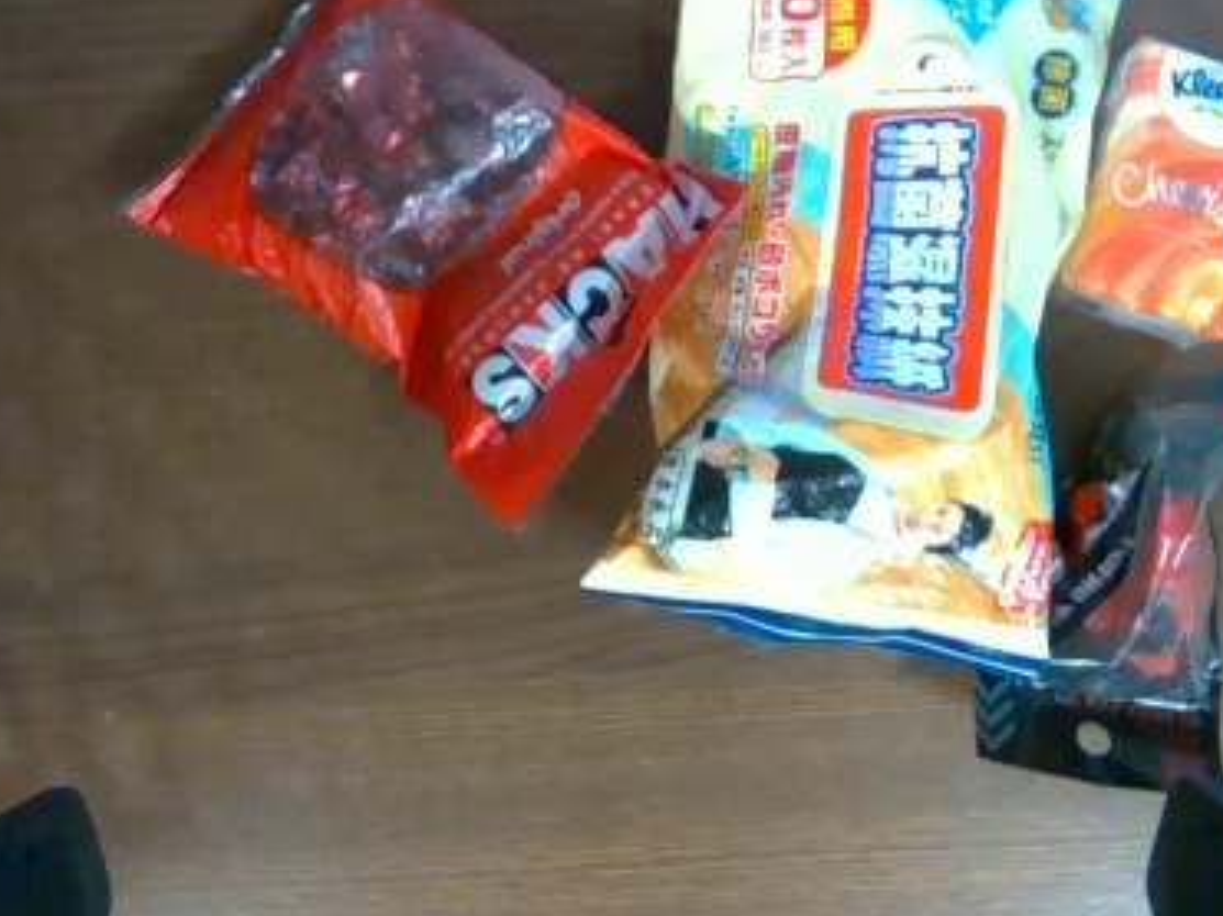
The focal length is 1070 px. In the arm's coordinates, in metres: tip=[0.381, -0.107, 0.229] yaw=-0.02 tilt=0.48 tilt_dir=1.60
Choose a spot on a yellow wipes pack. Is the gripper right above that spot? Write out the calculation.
Yellow wipes pack: pixel (901, 14)
Going straight down, the gripper lands at: (647, 605)
Error right in the picture ≈ 0.069 m
Error up in the picture ≈ 0.163 m
Picture right, in the arm's axes = (cos(yaw), sin(yaw)) = (cos(-0.02), sin(-0.02)) = (1.000, -0.020)
Picture up, in the arm's axes = (-sin(yaw), cos(yaw)) = (0.020, 1.000)
Move = error right · picture right + error up · picture up = 0.069 · (1.000, -0.020) + 0.163 · (0.020, 1.000) = (0.072, 0.162) m
Target = tip + move = (0.381, -0.107) + (0.072, 0.162) = (0.453, 0.055) m
Distance to move = √(0.072² + 0.162²) = 0.177 m
Lined up (within 0.02 m)? 0.177 ≥ 0.02, so no
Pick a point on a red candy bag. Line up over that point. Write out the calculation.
Red candy bag: pixel (403, 179)
Going straight down, the gripper lands at: (647, 605)
Error right in the picture ≈ -0.069 m
Error up in the picture ≈ 0.119 m
Picture right, in the arm's axes = (cos(yaw), sin(yaw)) = (cos(-0.02), sin(-0.02)) = (1.000, -0.020)
Picture up, in the arm's axes = (-sin(yaw), cos(yaw)) = (0.020, 1.000)
Move = error right · picture right + error up · picture up = -0.069 · (1.000, -0.020) + 0.119 · (0.020, 1.000) = (-0.067, 0.120) m
Target = tip + move = (0.381, -0.107) + (-0.067, 0.120) = (0.314, 0.013) m
Distance to move = √((-0.067)² + 0.120²) = 0.137 m
Already lined up (within 0.02 m)? 0.137 ≥ 0.02, so no
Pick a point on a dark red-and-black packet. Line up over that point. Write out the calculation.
Dark red-and-black packet: pixel (1105, 723)
Going straight down, the gripper lands at: (647, 605)
Error right in the picture ≈ 0.137 m
Error up in the picture ≈ -0.037 m
Picture right, in the arm's axes = (cos(yaw), sin(yaw)) = (cos(-0.02), sin(-0.02)) = (1.000, -0.020)
Picture up, in the arm's axes = (-sin(yaw), cos(yaw)) = (0.020, 1.000)
Move = error right · picture right + error up · picture up = 0.137 · (1.000, -0.020) + (-0.037) · (0.020, 1.000) = (0.136, -0.040) m
Target = tip + move = (0.381, -0.107) + (0.136, -0.040) = (0.517, -0.147) m
Distance to move = √(0.136² + (-0.040)²) = 0.142 m
Already lined up (within 0.02 m)? 0.142 ≥ 0.02, so no
